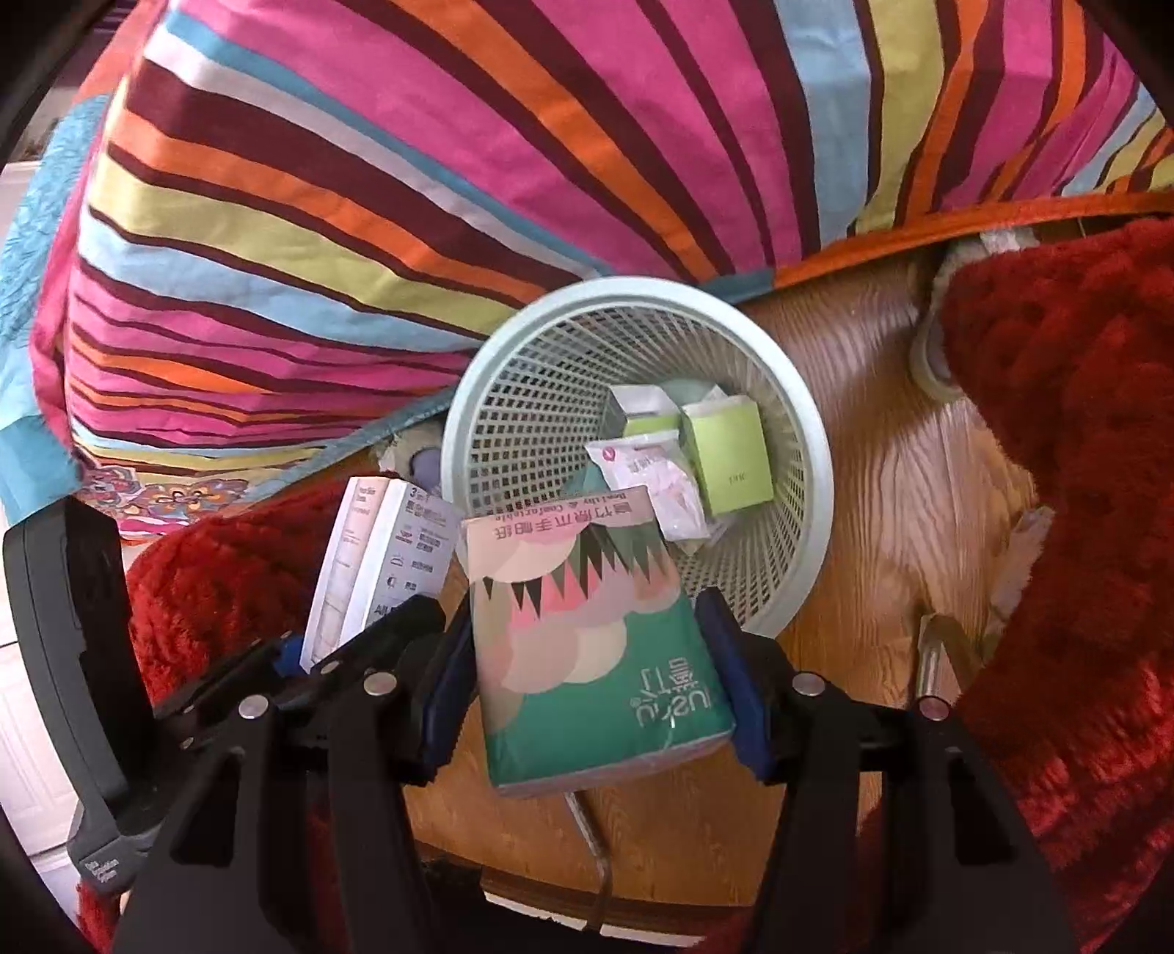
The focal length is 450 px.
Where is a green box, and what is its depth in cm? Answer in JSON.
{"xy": [727, 456], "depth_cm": 34.0}
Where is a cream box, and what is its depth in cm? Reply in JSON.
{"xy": [382, 558], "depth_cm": 13.5}
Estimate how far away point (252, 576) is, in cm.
22.7
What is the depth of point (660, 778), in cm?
52.9
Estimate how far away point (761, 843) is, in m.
0.476
